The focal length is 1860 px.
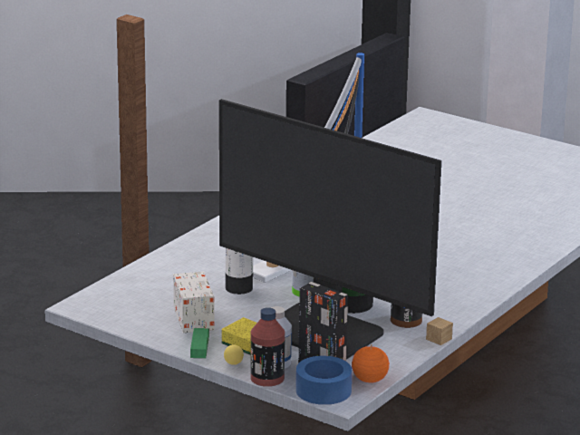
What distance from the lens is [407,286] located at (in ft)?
11.992

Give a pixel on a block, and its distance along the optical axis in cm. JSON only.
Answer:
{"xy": [199, 343], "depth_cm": 374.5}

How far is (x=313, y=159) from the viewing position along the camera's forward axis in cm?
369.6

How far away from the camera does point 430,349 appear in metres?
3.779

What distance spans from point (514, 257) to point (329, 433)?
3.193ft

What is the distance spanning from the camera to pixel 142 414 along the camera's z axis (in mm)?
5006

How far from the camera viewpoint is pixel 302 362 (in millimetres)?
3622

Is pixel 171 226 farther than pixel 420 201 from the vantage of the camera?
Yes

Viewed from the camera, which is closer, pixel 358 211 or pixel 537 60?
pixel 358 211

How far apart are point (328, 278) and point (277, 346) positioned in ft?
0.781

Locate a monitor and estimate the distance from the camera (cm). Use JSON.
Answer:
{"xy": [330, 210], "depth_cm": 371.1}

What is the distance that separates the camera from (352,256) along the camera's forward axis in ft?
12.188

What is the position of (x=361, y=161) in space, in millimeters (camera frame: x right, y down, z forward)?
(139, -109, 3623)

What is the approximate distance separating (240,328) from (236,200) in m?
0.273

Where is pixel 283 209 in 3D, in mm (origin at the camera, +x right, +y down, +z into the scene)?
(-14, -16, 3787)

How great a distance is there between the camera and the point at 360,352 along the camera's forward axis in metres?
3.628

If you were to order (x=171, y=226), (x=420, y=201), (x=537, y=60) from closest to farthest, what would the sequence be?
1. (x=420, y=201)
2. (x=537, y=60)
3. (x=171, y=226)

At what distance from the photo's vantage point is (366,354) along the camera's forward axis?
3.618m

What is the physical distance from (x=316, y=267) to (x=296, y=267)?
0.053 meters
